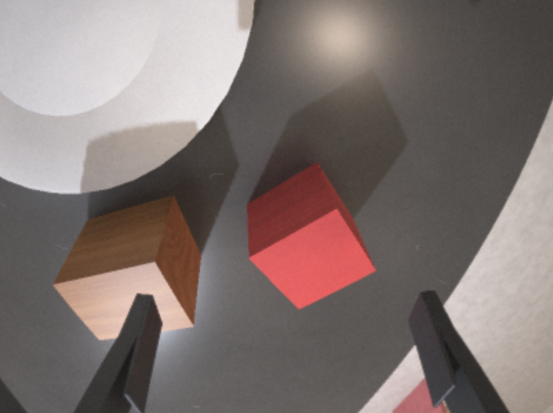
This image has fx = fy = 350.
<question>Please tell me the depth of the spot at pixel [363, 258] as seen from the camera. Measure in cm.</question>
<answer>Its depth is about 19.5 centimetres.</answer>
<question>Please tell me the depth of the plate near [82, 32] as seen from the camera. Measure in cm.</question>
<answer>Its depth is about 15.7 centimetres.</answer>
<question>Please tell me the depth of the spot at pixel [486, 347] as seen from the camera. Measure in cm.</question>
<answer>Its depth is about 174.0 centimetres.</answer>
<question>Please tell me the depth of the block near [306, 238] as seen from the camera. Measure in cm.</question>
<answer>Its depth is about 18.4 centimetres.</answer>
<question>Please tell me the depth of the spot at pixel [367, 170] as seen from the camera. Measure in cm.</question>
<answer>Its depth is about 22.6 centimetres.</answer>
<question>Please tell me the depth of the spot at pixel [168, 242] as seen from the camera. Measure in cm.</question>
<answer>Its depth is about 19.5 centimetres.</answer>
